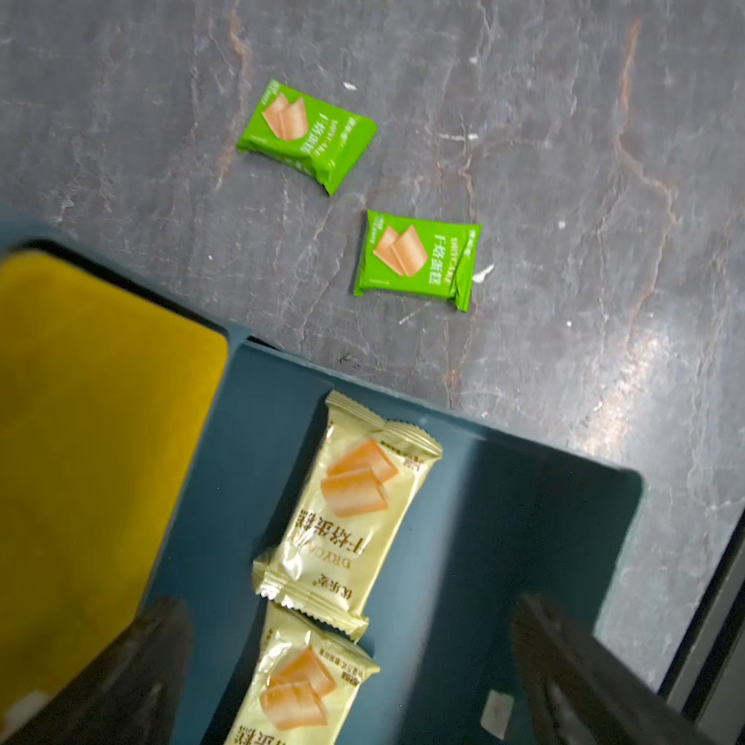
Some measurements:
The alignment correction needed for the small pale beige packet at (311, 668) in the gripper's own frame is 2 cm left and 9 cm down.
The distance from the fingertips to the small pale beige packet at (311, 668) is 10 cm.
